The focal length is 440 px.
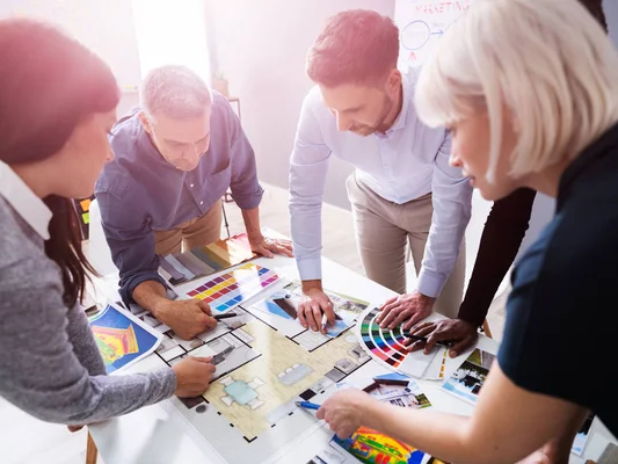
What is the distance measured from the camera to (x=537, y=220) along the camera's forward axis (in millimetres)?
2407

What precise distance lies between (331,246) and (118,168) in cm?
214

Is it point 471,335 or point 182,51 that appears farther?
point 182,51

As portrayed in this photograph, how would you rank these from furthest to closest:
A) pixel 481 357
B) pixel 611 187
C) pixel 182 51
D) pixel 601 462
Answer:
pixel 182 51
pixel 481 357
pixel 601 462
pixel 611 187

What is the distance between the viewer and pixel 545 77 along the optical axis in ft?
1.59

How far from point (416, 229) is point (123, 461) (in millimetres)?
1175

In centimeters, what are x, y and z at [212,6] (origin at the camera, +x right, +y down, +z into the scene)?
(-93, -219, 428)

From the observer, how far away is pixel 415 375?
0.96 metres

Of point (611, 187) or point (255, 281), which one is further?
point (255, 281)

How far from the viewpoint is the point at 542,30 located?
498mm

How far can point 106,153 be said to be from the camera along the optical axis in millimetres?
787

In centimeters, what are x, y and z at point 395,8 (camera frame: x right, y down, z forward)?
(54, -139, 273)

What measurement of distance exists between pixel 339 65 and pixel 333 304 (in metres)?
0.63

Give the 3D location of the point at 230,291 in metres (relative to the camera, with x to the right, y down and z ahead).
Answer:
(-0.24, 0.18, 1.32)

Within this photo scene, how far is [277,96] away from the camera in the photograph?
12.7 feet

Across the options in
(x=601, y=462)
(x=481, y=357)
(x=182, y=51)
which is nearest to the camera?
(x=601, y=462)

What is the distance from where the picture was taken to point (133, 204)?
1331 mm

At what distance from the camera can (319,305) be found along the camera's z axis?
118cm

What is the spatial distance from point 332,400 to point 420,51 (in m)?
2.46

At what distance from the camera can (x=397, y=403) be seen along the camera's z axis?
894 millimetres

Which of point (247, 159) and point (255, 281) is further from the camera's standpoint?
point (247, 159)

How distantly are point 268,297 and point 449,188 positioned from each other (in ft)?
1.97

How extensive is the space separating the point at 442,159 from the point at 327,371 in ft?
2.18
